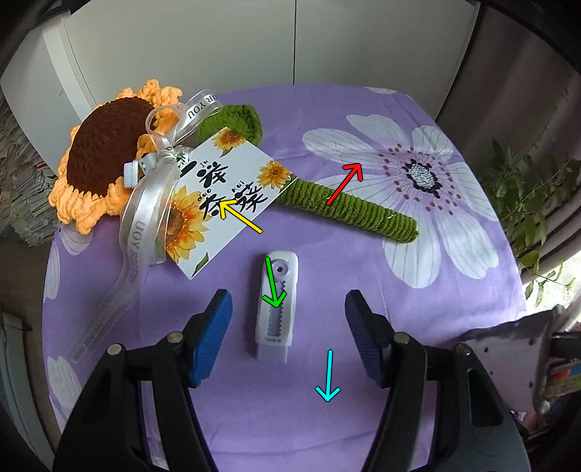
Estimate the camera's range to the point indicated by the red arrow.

21.7 cm

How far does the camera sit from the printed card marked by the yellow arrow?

15.9 cm

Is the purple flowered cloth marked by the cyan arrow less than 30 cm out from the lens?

yep

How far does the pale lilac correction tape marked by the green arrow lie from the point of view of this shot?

14.3 cm

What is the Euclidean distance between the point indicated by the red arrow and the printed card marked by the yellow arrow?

14.3 cm

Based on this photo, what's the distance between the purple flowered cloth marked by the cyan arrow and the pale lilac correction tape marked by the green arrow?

7.9 cm

